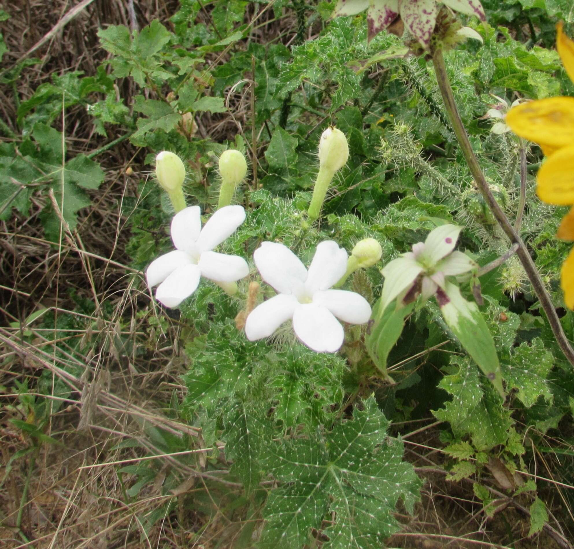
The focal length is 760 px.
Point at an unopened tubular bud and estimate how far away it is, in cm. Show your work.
Location: (327, 166)
Endpoints: (312, 219), (339, 129)
Apparent span = √((339 − 312)² + (219 − 129)²) = 94 px
Actual span ≈ 3.4 cm
Distance from the camera = focal length × actual span / apparent span = 760 × 3.4 / 94 = 27.5 cm
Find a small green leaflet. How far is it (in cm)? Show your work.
Location: (470, 332)
Endpoints: (445, 282), (504, 396)
Apparent span = √((504 − 445)² + (396 − 282)²) = 128 px
Actual span ≈ 3.6 cm
Distance from the camera = focal length × actual span / apparent span = 760 × 3.6 / 128 = 21.4 cm
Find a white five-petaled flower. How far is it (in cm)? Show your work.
Location: (306, 296)
Endpoints: (253, 256), (363, 323)
Apparent span = √((363 − 253)² + (323 − 256)²) = 129 px
Actual span ≈ 4.0 cm
Distance from the camera = focal length × actual span / apparent span = 760 × 4.0 / 129 = 23.6 cm
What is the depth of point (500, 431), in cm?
30.8
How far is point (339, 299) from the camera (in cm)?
23.5
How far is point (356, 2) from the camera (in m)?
0.218
